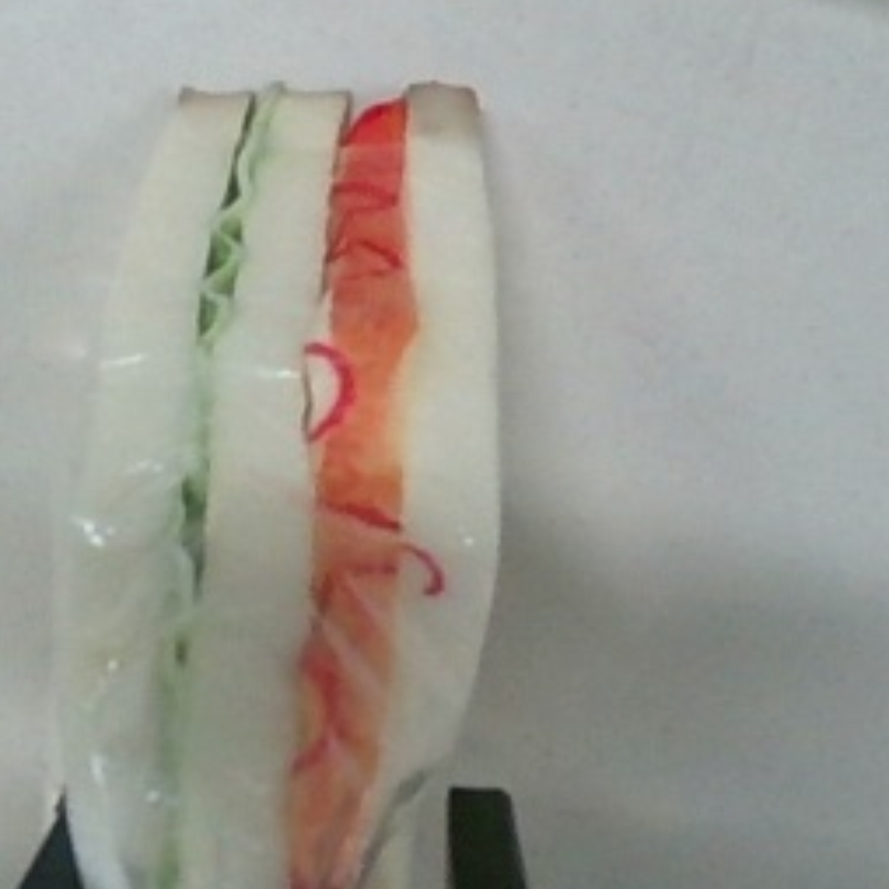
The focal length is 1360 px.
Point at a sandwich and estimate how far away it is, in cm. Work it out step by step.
Location: (292, 614)
Edge pixels: (57, 663), (477, 663)
Size in the image = 477 − 57 = 420 px
Actual size ≈ 4.1 cm
Depth = focal length × actual size / size in the image = 1360 × 4.1 / 420 = 13.3 cm
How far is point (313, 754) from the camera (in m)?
0.128
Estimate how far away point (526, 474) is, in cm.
22.0
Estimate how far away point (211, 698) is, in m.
0.128
